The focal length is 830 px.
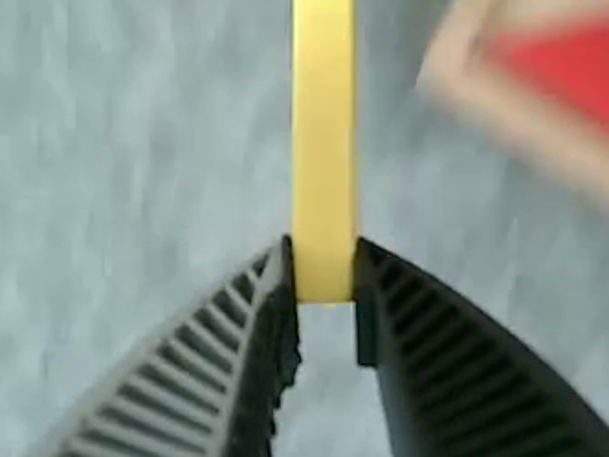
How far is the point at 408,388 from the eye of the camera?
10.0 centimetres

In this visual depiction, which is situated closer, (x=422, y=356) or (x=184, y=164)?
(x=422, y=356)

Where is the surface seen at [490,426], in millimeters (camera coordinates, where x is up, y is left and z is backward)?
(-22, -20, -91)

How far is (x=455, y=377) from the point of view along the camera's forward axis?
9.9 centimetres

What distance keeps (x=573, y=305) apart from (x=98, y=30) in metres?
0.172

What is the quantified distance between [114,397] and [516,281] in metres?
0.147

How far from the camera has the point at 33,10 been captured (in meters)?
0.282

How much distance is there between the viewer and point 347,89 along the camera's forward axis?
132 millimetres

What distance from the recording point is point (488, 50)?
8.13 inches

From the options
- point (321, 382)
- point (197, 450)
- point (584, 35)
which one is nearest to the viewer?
point (197, 450)

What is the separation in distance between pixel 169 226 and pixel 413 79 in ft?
0.317

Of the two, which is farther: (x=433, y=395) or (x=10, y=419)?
(x=10, y=419)

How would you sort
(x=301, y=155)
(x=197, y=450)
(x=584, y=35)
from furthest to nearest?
(x=584, y=35), (x=301, y=155), (x=197, y=450)

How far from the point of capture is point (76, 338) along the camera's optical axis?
29.9 cm

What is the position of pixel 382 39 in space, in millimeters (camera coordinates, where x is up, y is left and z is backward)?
(54, -22, -231)

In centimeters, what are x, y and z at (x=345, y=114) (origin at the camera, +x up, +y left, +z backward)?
(1.8, -0.7, -13.2)

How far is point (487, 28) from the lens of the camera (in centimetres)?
20.4

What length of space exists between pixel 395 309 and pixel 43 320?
215mm

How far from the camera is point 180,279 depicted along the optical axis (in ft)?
0.914

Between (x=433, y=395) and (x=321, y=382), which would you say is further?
(x=321, y=382)

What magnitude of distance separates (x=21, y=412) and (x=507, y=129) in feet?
0.676

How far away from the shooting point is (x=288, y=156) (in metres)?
0.255
